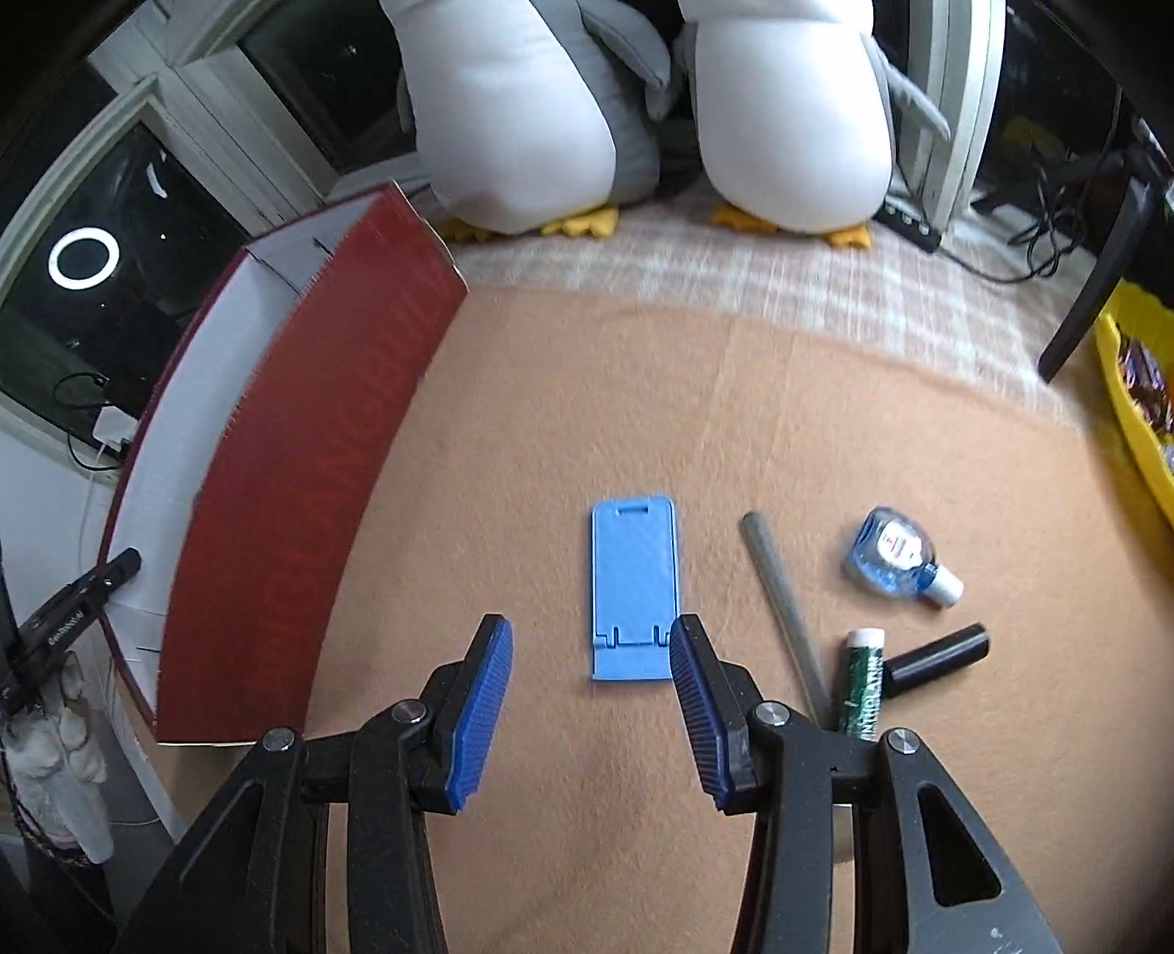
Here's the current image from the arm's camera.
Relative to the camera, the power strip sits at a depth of 0.210 m.
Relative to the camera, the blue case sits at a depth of 0.190 m.
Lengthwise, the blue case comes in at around 0.076 m.
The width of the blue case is 0.035 m.
